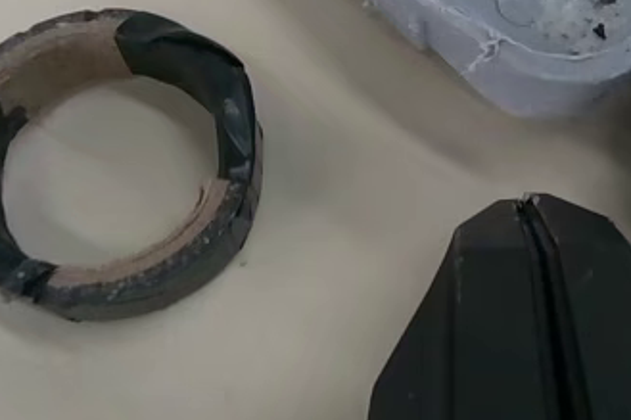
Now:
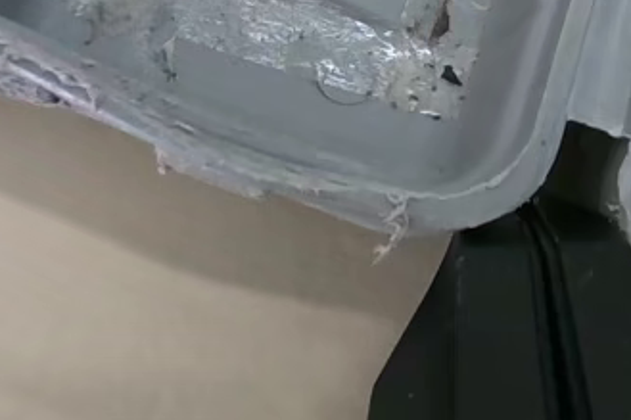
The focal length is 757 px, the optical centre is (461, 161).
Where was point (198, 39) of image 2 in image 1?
moved
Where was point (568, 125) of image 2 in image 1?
moved
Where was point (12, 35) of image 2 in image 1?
moved
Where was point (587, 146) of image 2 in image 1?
moved
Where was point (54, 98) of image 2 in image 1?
moved
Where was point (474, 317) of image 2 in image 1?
on the gripper
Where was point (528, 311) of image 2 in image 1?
on the gripper
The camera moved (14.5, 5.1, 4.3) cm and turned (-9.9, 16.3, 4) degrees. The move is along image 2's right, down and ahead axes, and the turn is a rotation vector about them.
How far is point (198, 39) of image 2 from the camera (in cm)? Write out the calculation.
Same point in image 1: it moved, so can't triangulate
Estimated depth: about 9.4 cm
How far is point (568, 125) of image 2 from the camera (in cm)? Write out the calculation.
Same point in image 1: it moved, so can't triangulate
Estimated depth: about 9.1 cm
